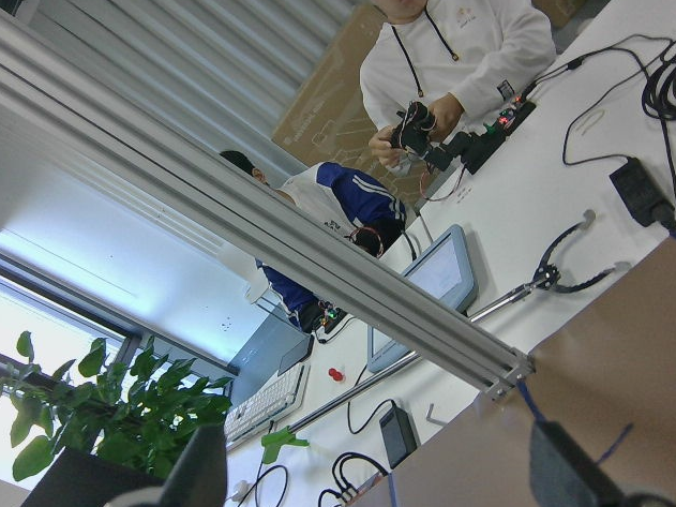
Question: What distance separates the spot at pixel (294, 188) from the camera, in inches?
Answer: Somewhere near 65.1 in.

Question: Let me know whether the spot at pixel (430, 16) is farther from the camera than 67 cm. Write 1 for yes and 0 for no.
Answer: 1

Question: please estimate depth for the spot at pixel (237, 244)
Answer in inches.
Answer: 19.2 in, roughly.

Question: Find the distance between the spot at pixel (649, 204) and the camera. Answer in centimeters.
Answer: The depth is 64.3 cm.

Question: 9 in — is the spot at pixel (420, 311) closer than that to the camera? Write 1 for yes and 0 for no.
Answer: 0

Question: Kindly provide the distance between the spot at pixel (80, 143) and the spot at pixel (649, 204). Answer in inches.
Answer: Around 26.1 in, point to point.

